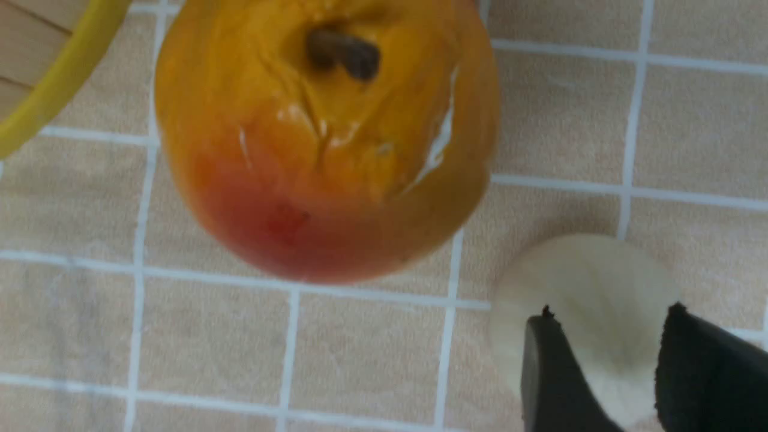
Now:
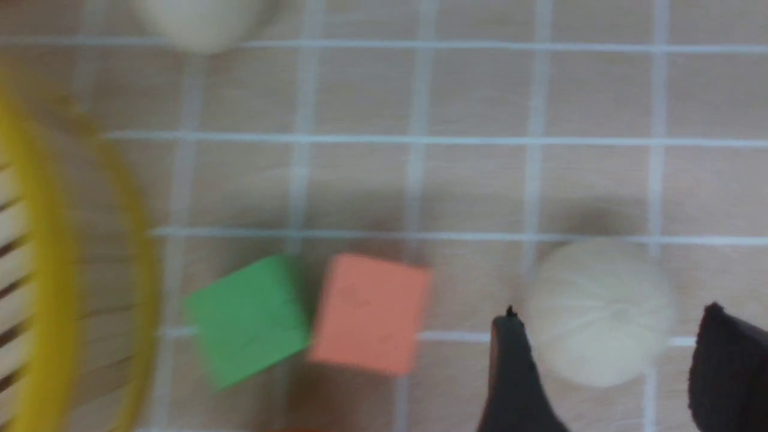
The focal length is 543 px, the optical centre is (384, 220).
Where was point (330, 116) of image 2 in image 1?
out of view
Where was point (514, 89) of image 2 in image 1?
out of view
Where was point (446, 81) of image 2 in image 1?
out of view
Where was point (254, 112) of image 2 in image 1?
out of view
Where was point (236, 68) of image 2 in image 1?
out of view
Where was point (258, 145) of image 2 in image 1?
out of view
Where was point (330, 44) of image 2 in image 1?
out of view
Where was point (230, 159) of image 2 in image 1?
out of view
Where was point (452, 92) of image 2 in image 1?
out of view
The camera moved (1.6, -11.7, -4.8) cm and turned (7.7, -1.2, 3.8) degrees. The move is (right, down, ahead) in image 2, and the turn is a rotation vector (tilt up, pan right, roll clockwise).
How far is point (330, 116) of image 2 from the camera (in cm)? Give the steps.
Match in image 1: out of view, so can't triangulate
Depth by eye ≈ 24.3 cm
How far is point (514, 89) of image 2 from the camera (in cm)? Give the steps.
Match in image 1: out of view, so can't triangulate
Depth by eye ≈ 24.0 cm
